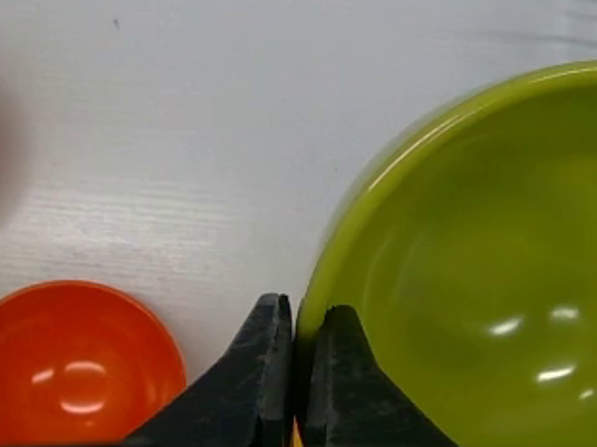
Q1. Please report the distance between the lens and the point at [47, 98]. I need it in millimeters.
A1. 427 mm

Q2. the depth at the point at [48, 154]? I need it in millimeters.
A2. 424 mm

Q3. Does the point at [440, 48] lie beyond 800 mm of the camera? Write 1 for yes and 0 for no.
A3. 0

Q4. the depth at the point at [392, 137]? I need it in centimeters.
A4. 44.4 cm

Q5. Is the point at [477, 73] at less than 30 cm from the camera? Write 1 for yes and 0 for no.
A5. 0

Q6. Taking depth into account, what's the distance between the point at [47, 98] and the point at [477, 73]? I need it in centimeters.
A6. 25.0 cm

